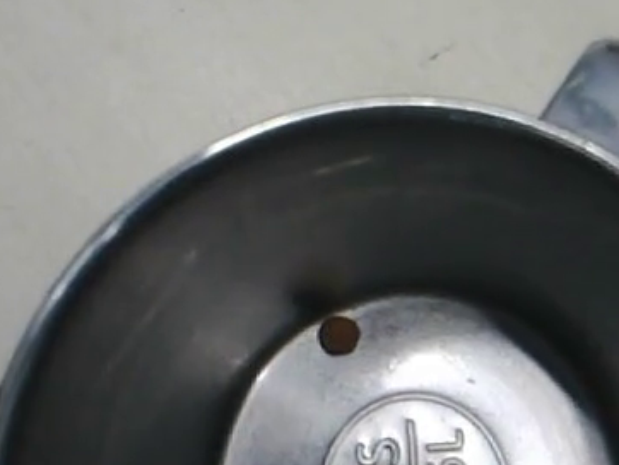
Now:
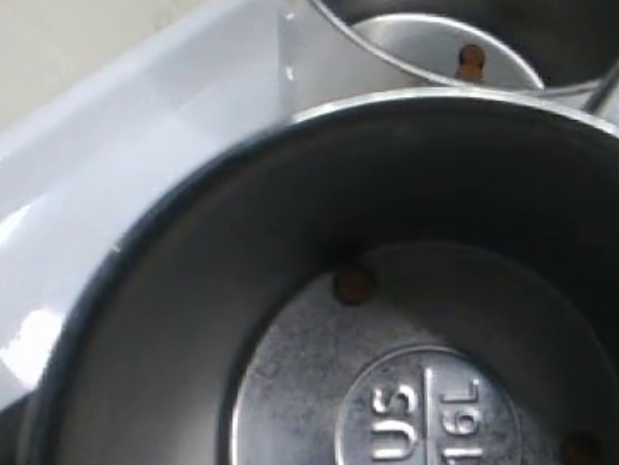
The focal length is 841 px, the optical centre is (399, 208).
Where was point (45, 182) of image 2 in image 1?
out of view
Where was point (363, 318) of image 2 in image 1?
moved
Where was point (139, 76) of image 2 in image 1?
out of view
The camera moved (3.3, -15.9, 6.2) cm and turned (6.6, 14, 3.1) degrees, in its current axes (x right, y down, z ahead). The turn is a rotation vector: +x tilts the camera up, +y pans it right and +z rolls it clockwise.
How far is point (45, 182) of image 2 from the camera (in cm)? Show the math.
Match in image 1: out of view, so can't triangulate
Estimated depth ≈ 21.4 cm
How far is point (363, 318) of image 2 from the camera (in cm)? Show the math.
Match in image 1: it moved, so can't triangulate
Estimated depth ≈ 11.8 cm
